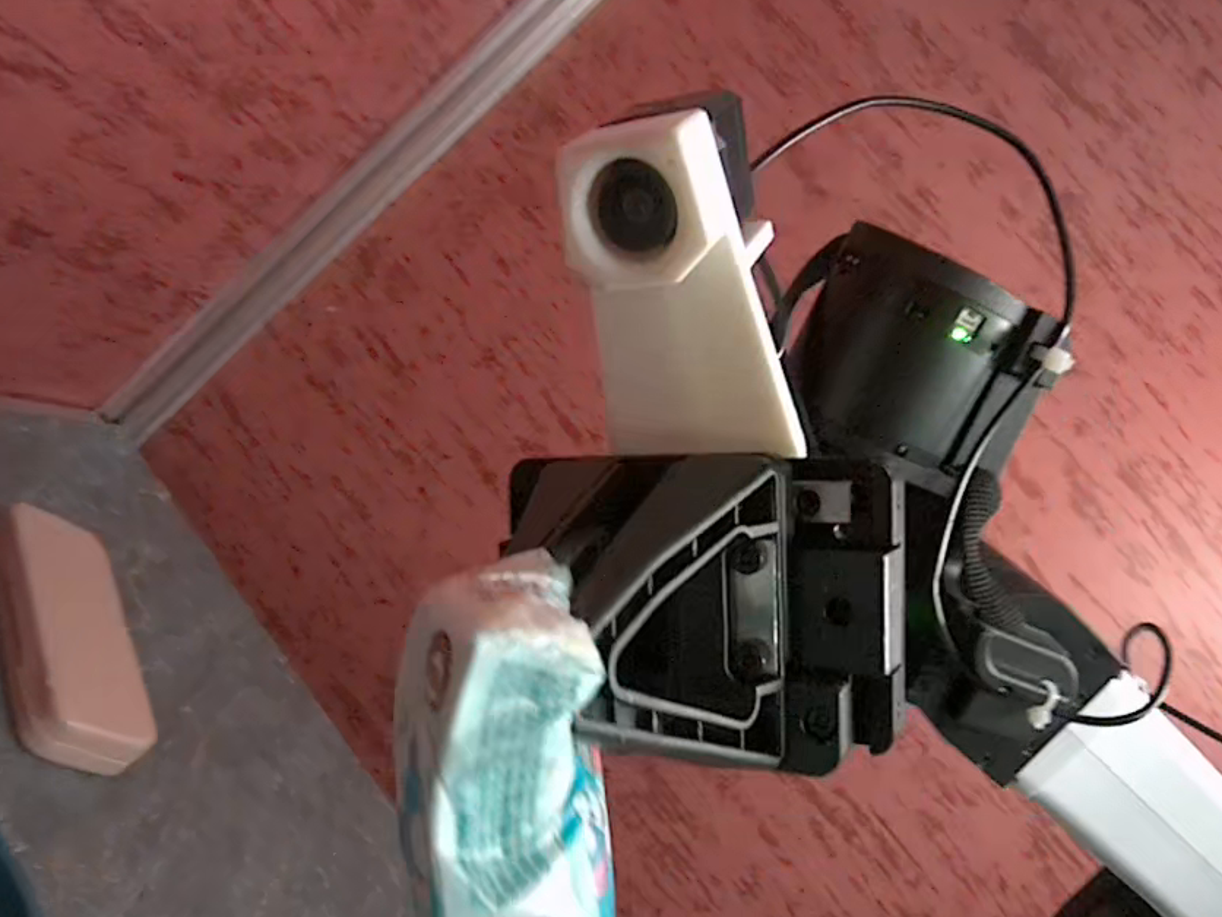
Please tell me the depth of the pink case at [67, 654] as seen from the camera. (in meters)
around 0.541 m
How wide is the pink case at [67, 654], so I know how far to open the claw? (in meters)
around 0.068 m
